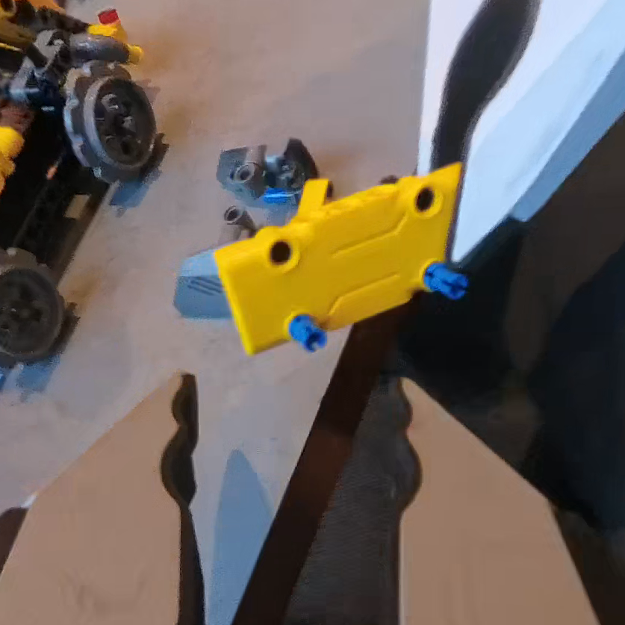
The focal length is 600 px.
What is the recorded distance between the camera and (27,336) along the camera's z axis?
8.17 inches

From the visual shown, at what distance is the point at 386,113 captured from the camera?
0.225 meters

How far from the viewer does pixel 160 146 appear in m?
0.260

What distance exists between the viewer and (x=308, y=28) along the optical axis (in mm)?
265

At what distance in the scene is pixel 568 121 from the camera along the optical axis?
0.119m

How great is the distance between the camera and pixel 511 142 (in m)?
0.124

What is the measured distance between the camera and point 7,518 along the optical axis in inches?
3.31

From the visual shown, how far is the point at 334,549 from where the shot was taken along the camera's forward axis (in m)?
0.162
